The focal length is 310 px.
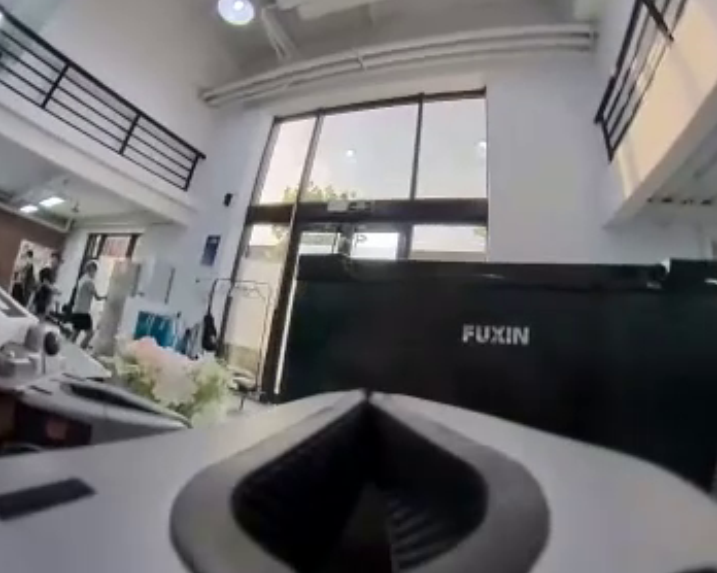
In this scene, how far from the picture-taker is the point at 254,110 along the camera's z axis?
4.764m

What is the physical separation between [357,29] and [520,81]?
279.1 cm

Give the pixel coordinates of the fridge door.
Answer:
(557, 359)

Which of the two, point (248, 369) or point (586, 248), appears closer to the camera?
point (586, 248)

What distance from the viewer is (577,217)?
2.685 meters

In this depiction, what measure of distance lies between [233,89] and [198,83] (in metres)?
0.706

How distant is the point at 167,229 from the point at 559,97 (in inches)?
245.17

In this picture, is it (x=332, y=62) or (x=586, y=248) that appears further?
(x=332, y=62)

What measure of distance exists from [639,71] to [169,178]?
616.6 centimetres

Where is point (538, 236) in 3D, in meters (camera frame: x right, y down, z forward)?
(1.832, -0.476, 2.850)

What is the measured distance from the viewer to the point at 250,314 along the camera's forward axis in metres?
4.314

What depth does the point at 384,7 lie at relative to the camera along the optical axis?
3.657 m

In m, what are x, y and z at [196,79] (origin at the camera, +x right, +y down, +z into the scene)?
(-2.915, -3.542, 4.423)

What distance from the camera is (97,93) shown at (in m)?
3.046

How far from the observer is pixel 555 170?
2.839 m

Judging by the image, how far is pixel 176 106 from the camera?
167.85 inches

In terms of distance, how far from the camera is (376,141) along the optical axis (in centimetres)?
412.9
